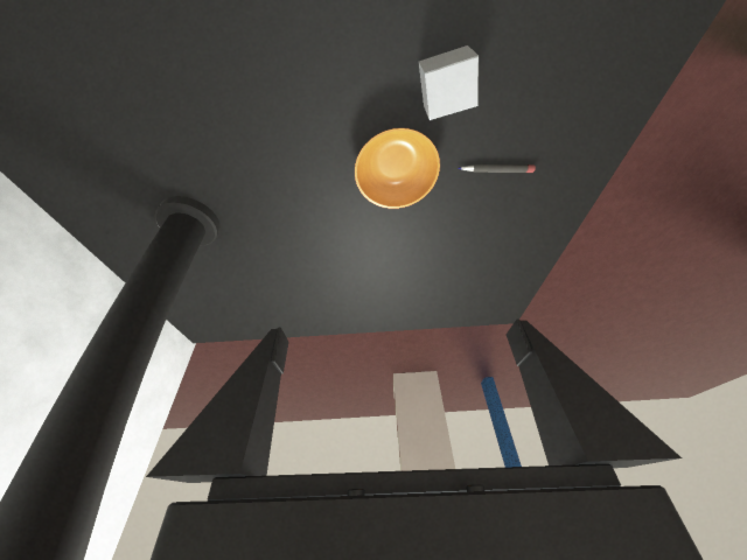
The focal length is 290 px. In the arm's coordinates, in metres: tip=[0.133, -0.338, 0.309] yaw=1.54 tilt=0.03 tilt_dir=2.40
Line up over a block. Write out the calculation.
Block: at (449, 82)
Going straight down, the gripper lands at: (369, 82)
Offset right in the picture ≈ 0.084 m
Offset up in the picture ≈ 0.011 m
Picture right, in the arm's axes = (cos(yaw), sin(yaw)) = (cos(1.54), sin(1.54)) = (0.031, 1.000)
Picture up, in the arm's axes = (-sin(yaw), cos(yaw)) = (-1.000, 0.031)
Move = offset right × picture right + offset up × picture up = 0.084 × (0.031, 1.000) + 0.011 × (-1.000, 0.031) = (-0.008, 0.084) m
New position = tip + move = (0.133, -0.338) + (-0.008, 0.084) = (0.125, -0.254) m
Distance to move = √((-0.008)² + 0.084²) = 0.084 m
Lined up before moving (within 0.02 m)? 0.084 ≥ 0.02, so no
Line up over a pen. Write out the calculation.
Pen: at (500, 168)
Going straight down, the gripper lands at: (369, 82)
Offset right in the picture ≈ 0.188 m
Offset up in the picture ≈ -0.110 m
Picture right, in the arm's axes = (cos(yaw), sin(yaw)) = (cos(1.54), sin(1.54)) = (0.031, 1.000)
Picture up, in the arm's axes = (-sin(yaw), cos(yaw)) = (-1.000, 0.031)
Move = offset right × picture right + offset up × picture up = 0.188 × (0.031, 1.000) + (-0.110) × (-1.000, 0.031) = (0.116, 0.185) m
New position = tip + move = (0.133, -0.338) + (0.116, 0.185) = (0.249, -0.153) m
Distance to move = √(0.116² + 0.185²) = 0.218 m
Lined up before moving (within 0.02 m)? 0.218 ≥ 0.02, so no
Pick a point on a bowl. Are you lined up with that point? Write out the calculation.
Bowl: at (397, 168)
Going straight down, the gripper lands at: (369, 82)
Offset right in the picture ≈ 0.037 m
Offset up in the picture ≈ -0.108 m
Picture right, in the arm's axes = (cos(yaw), sin(yaw)) = (cos(1.54), sin(1.54)) = (0.031, 1.000)
Picture up, in the arm's axes = (-sin(yaw), cos(yaw)) = (-1.000, 0.031)
Move = offset right × picture right + offset up × picture up = 0.037 × (0.031, 1.000) + (-0.108) × (-1.000, 0.031) = (0.109, 0.034) m
New position = tip + move = (0.133, -0.338) + (0.109, 0.034) = (0.242, -0.304) m
Distance to move = √(0.109² + 0.034²) = 0.114 m
Lined up (within 0.02 m)? 0.114 ≥ 0.02, so no
